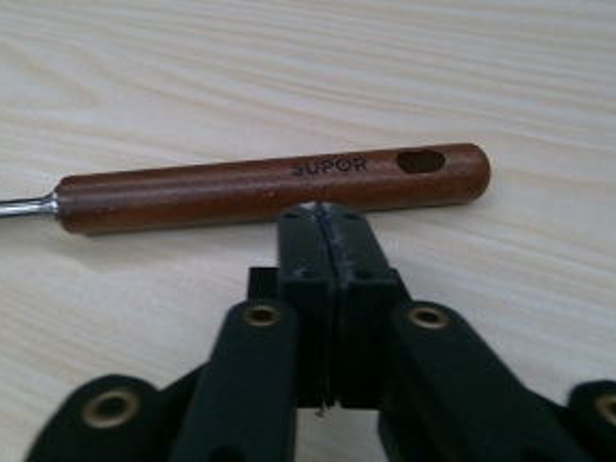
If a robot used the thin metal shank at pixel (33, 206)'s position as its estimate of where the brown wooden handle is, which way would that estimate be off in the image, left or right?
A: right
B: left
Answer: B
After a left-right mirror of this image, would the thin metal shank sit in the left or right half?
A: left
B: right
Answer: B
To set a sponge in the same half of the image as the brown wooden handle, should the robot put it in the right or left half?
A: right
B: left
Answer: A
